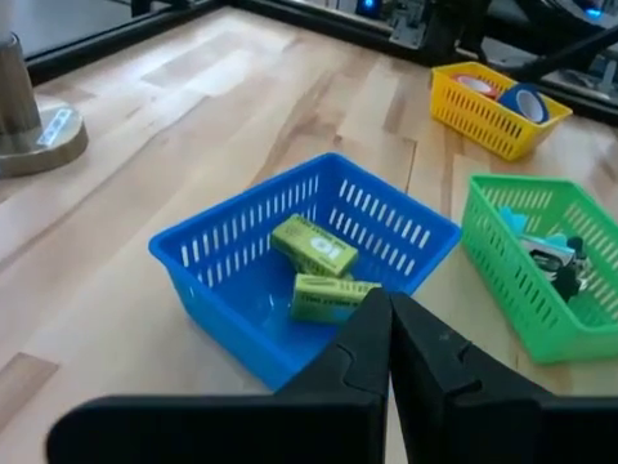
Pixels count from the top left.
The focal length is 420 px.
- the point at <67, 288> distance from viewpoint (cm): 23
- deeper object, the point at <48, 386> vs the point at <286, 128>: point at <286, 128>
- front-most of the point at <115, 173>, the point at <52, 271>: point at <52, 271>
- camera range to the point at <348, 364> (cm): 7
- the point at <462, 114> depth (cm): 49
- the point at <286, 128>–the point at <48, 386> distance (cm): 31
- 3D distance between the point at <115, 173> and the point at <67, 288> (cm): 12
